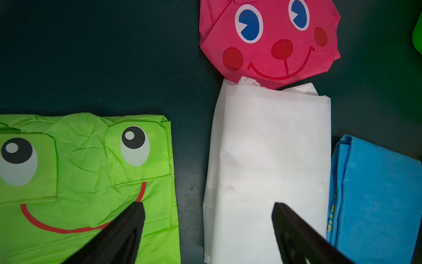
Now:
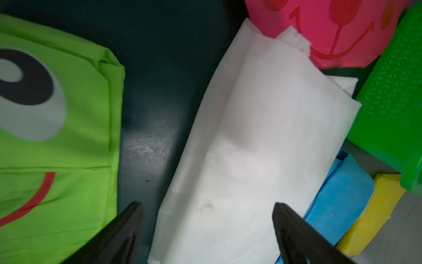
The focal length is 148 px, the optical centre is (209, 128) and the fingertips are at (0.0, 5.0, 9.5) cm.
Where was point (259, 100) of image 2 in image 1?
[240, 116]
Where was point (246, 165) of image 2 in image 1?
[249, 156]
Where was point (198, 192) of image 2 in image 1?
[221, 179]
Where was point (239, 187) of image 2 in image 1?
[249, 172]
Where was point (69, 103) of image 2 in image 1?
[151, 143]
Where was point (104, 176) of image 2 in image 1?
[168, 180]
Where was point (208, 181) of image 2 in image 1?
[225, 170]
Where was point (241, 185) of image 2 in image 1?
[250, 170]
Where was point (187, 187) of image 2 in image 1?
[215, 183]
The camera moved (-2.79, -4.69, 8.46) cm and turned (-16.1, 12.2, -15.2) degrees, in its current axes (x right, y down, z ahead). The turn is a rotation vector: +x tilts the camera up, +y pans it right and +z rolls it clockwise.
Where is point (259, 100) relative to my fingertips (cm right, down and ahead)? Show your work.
Match in image 1: (240, 116)
Lens distortion: small
Corrected for the turn = (240, 116) rotated by (16.1, -12.2, 15.2) degrees = (217, 78)
Parallax in x = 217 - 259 = -42 px
Pixels from centre = 217 - 209 = 8 px
Depth = (focal length * move right - pixels from centre * move ahead) / parallax = (148 * (-2.79) - 8 * 8.46) / (-42) = (-412.92 - 67.68) / (-42) = -480.6 / (-42) = 11.4 cm
Right of the camera ≈ 3.9 cm
Down from the camera ≈ -2.0 cm
Offset = (right, down, depth) - fingertips = (3.9, -2.0, 11.4) - (0.0, 5.0, 9.5) = (3.9, -7.0, 1.9) cm
If I closed now, would that point be between the fingertips? no
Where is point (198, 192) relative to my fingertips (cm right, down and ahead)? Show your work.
Match in image 1: (221, 179)
Lens distortion: small
Corrected for the turn = (221, 179) rotated by (16.1, -12.2, 15.2) degrees = (182, 133)
Parallax in y = 133 - 192 = -59 px
Pixels from centre = 133 - 128 = 5 px
Depth = (focal length * move down - pixels from centre * move ahead) / parallax = (148 * (-4.69) - 5 * 8.46) / (-59) = (-694.12 - 42.3) / (-59) = -736.42 / (-59) = 12.5 cm
Right of the camera ≈ -0.9 cm
Down from the camera ≈ 5.0 cm
Offset = (right, down, depth) - fingertips = (-0.9, 5.0, 12.5) - (0.0, 5.0, 9.5) = (-0.9, 0.0, 3.0) cm
If I closed now, would that point be between the fingertips? no
